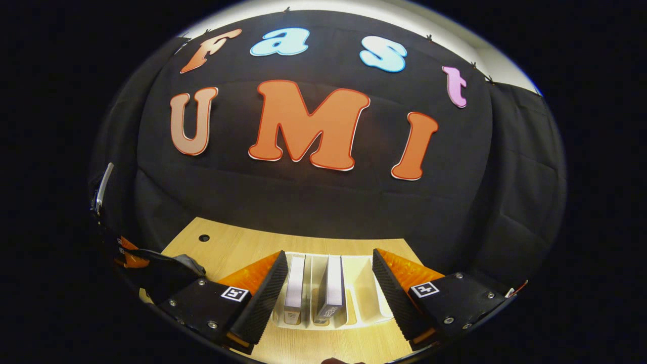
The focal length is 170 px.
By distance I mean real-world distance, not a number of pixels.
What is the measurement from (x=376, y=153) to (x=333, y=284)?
46.3 centimetres

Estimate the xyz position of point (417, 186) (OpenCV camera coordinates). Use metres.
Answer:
(0.386, -0.001, 0.599)

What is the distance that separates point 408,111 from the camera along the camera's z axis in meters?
0.454

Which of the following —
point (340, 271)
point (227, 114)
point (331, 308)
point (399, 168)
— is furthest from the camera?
point (399, 168)

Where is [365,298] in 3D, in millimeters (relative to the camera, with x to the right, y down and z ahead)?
(118, 375, 362)

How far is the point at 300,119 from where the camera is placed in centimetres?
45.7

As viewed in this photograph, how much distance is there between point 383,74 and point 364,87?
9.9cm

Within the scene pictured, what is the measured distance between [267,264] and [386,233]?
2.370 ft

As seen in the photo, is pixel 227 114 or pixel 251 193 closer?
pixel 227 114

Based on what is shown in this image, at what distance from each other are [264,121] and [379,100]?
1.245ft

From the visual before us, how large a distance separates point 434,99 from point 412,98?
0.366ft

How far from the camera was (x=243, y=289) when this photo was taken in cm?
7.4

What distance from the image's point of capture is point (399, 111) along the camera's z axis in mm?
456

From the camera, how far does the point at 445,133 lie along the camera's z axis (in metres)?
0.493

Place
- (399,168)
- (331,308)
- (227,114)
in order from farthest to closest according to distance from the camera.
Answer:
(399,168) → (227,114) → (331,308)

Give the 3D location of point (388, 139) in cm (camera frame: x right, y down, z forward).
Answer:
(21.6, -18.1, 50.4)

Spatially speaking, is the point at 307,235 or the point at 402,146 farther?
the point at 307,235

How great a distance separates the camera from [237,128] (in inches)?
17.85

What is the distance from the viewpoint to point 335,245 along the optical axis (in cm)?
68.3

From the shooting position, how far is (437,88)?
403 millimetres

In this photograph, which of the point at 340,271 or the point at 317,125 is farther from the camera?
the point at 317,125

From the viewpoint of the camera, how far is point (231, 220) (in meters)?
0.639

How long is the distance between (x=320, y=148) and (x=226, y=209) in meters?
0.497
